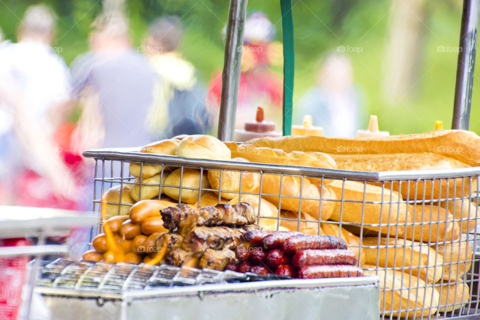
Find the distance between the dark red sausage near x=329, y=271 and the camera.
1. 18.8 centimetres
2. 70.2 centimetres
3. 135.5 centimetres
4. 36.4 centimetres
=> 3
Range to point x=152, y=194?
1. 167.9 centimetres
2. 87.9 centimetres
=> 1
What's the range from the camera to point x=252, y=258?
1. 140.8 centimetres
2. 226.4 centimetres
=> 1
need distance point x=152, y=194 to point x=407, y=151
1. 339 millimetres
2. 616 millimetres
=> 2
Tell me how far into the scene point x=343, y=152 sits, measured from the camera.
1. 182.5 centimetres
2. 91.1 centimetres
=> 1
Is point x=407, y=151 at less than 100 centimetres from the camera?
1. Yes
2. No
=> 2
